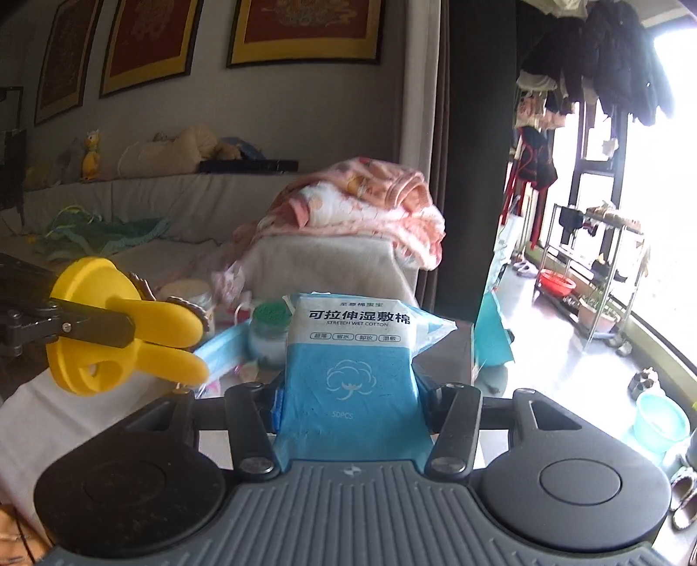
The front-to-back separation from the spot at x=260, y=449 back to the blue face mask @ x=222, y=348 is 29.5 centimeters.
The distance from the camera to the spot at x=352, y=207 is 57.2 centimeters.
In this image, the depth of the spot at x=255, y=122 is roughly 125.4 centimeters.
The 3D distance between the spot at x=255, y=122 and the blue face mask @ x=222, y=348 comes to 124.5 centimeters.
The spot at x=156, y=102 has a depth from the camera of 122.0 centimeters.
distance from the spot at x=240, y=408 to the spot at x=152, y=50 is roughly 194.0 centimeters
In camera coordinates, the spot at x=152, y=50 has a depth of 109.4 centimeters.
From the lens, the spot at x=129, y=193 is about 118.0 centimeters away.
